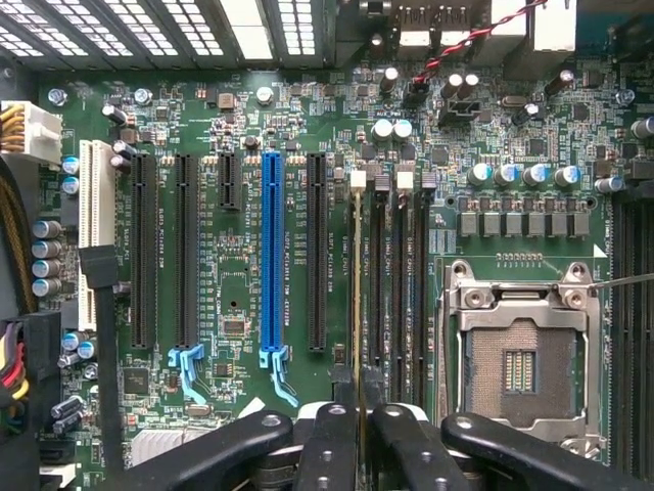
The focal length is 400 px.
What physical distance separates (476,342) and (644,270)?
0.274ft

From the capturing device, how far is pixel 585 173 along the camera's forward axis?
19.0cm

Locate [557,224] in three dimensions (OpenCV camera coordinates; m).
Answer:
(0.106, -0.012, 0.183)

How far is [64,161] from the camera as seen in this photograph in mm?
185

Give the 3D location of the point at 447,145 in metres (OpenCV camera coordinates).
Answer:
(0.058, -0.050, 0.191)

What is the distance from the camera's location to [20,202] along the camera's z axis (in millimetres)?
180

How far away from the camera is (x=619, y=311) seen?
18.4cm

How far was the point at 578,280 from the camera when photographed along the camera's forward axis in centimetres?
18.8

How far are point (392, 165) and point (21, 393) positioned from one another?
0.178 meters

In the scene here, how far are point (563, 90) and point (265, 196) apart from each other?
150 millimetres

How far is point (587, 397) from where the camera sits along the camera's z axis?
0.612 feet

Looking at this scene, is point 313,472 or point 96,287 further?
point 96,287

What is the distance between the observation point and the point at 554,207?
189 mm

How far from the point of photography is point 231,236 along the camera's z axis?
0.192 metres

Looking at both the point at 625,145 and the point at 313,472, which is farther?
the point at 625,145

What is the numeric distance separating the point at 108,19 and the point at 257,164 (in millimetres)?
79

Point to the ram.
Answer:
(357, 287)

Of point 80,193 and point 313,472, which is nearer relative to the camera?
point 313,472

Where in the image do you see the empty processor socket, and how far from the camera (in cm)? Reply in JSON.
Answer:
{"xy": [521, 358], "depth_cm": 18.8}
